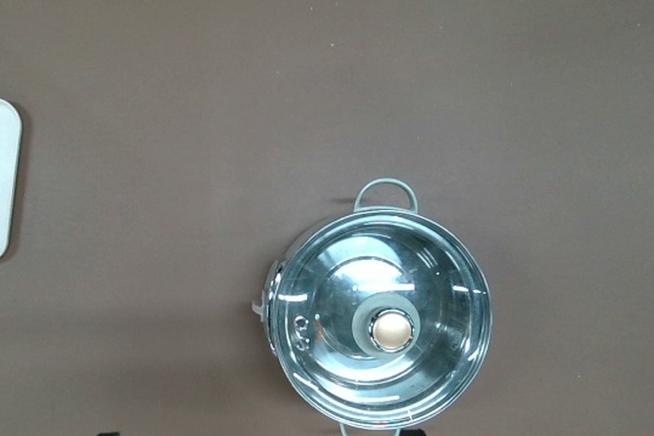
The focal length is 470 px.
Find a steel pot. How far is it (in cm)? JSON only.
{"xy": [375, 311], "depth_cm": 47.2}
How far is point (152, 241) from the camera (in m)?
0.631
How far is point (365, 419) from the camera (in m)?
0.522
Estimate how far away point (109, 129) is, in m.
0.622
